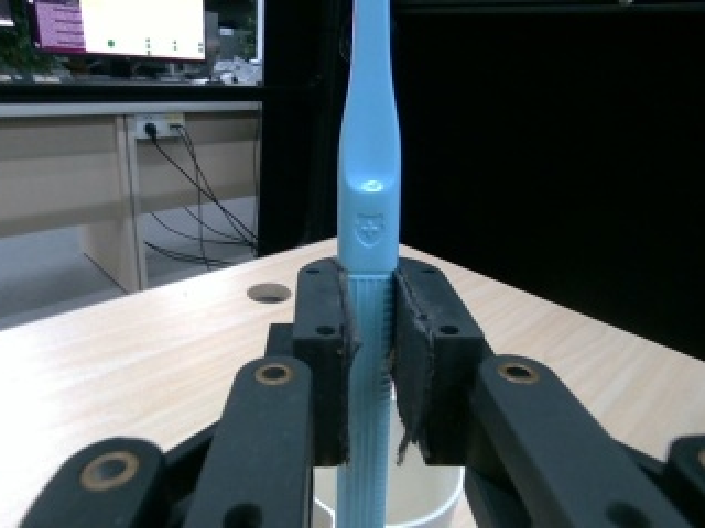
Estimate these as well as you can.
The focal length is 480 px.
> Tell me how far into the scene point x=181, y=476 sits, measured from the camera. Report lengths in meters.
0.063 m
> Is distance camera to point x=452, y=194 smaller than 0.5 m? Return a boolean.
False
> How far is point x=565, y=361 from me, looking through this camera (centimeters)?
45.1 cm
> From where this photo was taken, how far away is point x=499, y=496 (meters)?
0.069 m
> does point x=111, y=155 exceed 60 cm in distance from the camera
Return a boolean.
True
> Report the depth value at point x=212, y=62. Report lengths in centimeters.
171.5 cm
